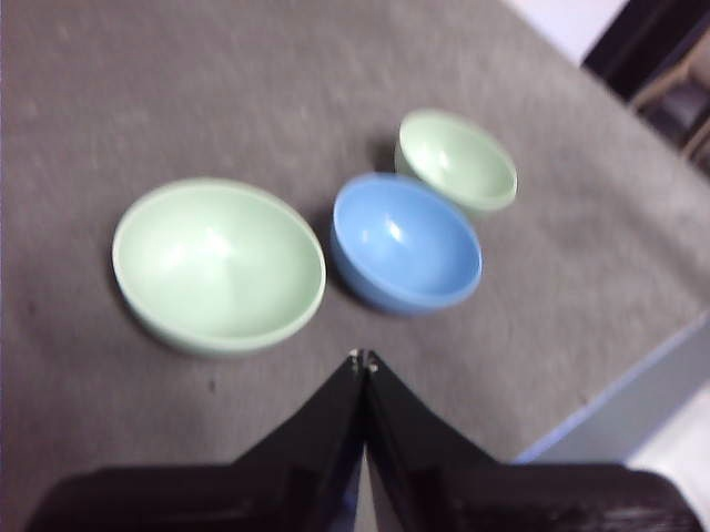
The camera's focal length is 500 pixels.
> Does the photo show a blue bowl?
Yes
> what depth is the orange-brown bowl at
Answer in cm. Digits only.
Not in frame
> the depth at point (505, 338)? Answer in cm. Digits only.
46.7
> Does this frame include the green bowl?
Yes
